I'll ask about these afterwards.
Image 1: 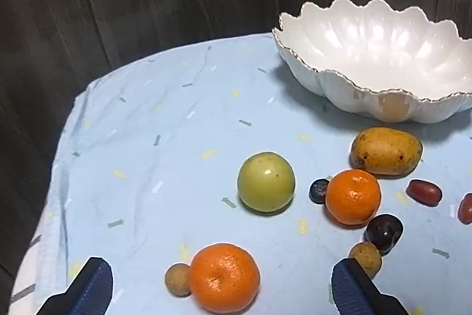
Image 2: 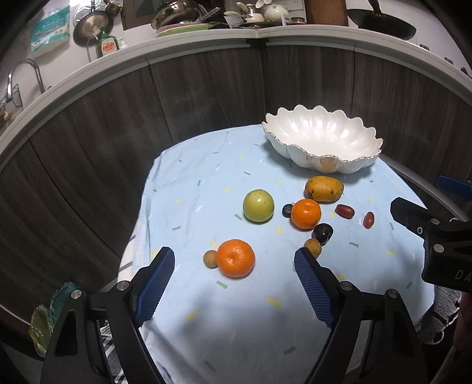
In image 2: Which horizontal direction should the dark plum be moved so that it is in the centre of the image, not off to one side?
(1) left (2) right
(1)
